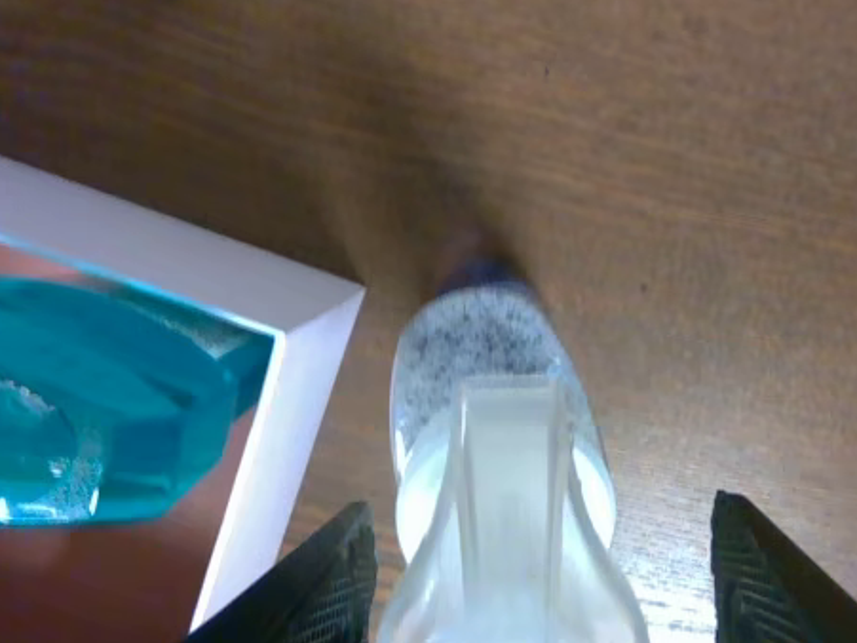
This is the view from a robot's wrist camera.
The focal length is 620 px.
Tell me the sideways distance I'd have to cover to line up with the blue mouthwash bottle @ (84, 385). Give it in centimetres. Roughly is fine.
Looks like 7 centimetres to the left.

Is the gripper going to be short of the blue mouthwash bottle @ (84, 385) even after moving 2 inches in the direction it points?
No

